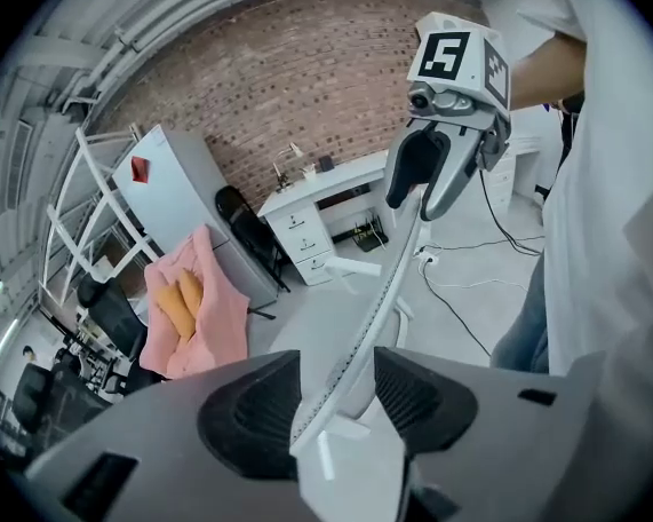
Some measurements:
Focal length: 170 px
Measured from the camera, the farther of the spot at 248,200 and the spot at 398,378 is the spot at 248,200.
In this image, the spot at 367,256 is behind the spot at 433,278 by roughly 1.4 feet.
From the lens, the spot at 411,136 is about 0.5 feet away.
The vector from the spot at 411,136 to the spot at 248,200 has a length of 5.4 feet.
The estimated depth of the spot at 349,200 from the camera is 5.0 feet.
The spot at 349,200 and the spot at 367,256 are 1.8 feet apart.
The spot at 281,150 appears at a camera distance of 4.3 feet.
Taking depth into account, the spot at 281,150 and the spot at 433,278 are 5.2 feet apart.
